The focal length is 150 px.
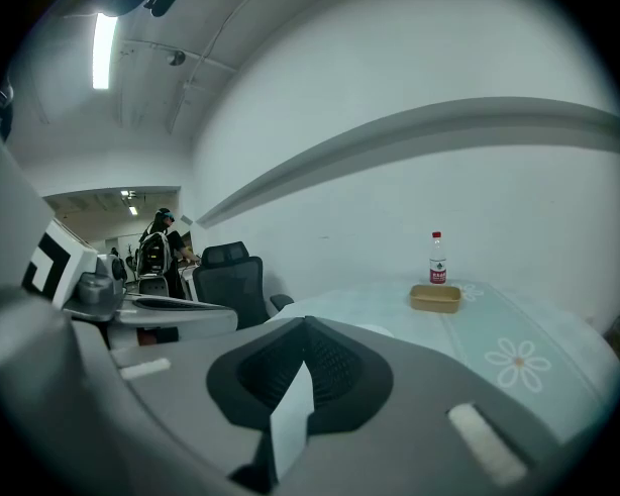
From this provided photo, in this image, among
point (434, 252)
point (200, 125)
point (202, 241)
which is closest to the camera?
point (434, 252)

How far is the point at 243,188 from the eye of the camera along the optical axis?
1.231m

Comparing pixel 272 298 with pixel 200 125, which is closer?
pixel 272 298

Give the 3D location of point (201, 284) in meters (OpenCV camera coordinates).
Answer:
(-0.836, 0.283, 1.012)

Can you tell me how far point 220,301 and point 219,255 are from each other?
36.9 cm

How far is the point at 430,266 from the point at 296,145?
0.930m

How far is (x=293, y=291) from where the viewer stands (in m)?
1.271

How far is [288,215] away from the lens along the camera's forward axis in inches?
45.31

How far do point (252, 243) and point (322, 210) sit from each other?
895 mm

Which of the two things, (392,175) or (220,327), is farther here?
(392,175)

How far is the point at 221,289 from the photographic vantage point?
3.473 feet

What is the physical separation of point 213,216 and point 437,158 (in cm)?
262.8

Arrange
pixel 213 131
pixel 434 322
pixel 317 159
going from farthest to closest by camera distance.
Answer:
pixel 213 131 > pixel 317 159 > pixel 434 322

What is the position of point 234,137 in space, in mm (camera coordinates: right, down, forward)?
(-730, -1076, 1203)

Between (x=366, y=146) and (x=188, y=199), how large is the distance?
3.018 m

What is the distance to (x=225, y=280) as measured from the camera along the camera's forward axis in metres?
1.079

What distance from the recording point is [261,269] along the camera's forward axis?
1.158 m

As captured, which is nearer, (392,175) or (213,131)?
(392,175)

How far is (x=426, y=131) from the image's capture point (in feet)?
1.730

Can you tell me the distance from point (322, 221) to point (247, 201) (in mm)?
915

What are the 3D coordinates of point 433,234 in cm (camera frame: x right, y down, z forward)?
(47.1, -4.9, 49.0)

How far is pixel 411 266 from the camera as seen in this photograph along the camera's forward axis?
27.31 inches

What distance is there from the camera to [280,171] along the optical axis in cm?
101.9
